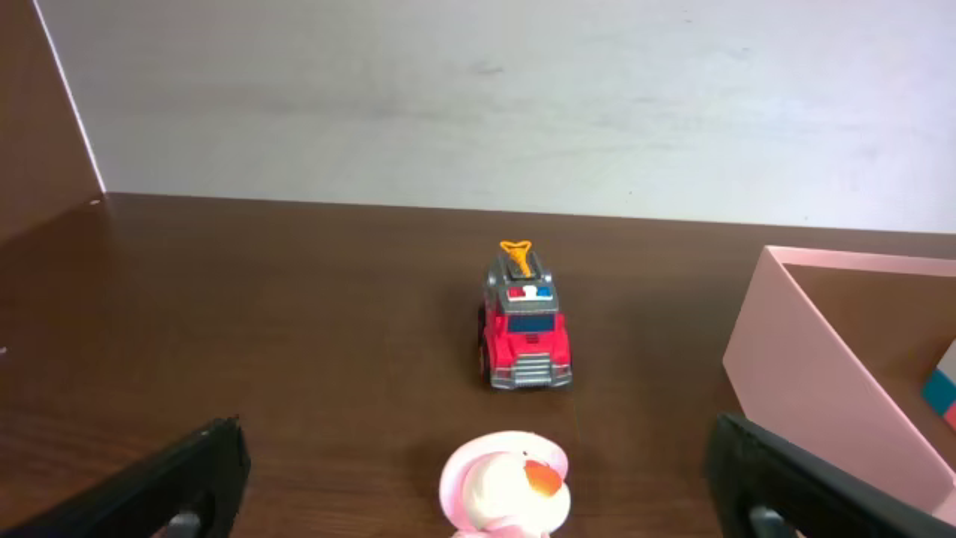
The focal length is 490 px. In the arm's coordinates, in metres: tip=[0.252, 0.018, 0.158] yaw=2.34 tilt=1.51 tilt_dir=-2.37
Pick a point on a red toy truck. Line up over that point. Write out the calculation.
Red toy truck: at (526, 350)
Where the gripper would land: below the image
Offset right in the image ≈ 0.036 m
Offset up in the image ≈ 0.197 m
Image right, in the arm's axes = (cos(yaw), sin(yaw)) = (cos(2.34), sin(2.34)) = (-0.696, 0.718)
Image up, in the arm's axes = (-sin(yaw), cos(yaw)) = (-0.718, -0.696)
Move = offset right × image right + offset up × image up = 0.036 × (-0.696, 0.718) + 0.197 × (-0.718, -0.696) = (-0.167, -0.111) m
New position = tip + move = (0.252, 0.018) + (-0.167, -0.111) = (0.085, -0.093) m
Distance to move = √((-0.167)² + (-0.111)²) = 0.201 m
Lined up before moving (within 0.02 m)? 0.201 ≥ 0.02, so no
